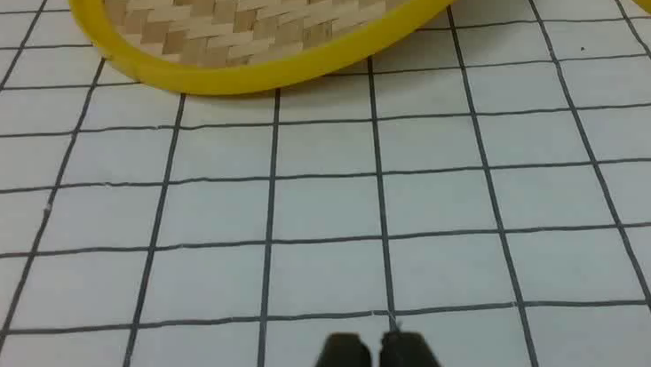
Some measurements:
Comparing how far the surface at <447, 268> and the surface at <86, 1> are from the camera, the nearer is the surface at <447, 268>.
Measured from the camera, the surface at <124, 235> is 331 mm away.
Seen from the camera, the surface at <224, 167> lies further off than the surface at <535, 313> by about 72 mm.
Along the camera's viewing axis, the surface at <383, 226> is 327 mm out.
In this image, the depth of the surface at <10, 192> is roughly 355 mm.
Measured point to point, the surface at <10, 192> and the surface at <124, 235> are 62 mm apart.
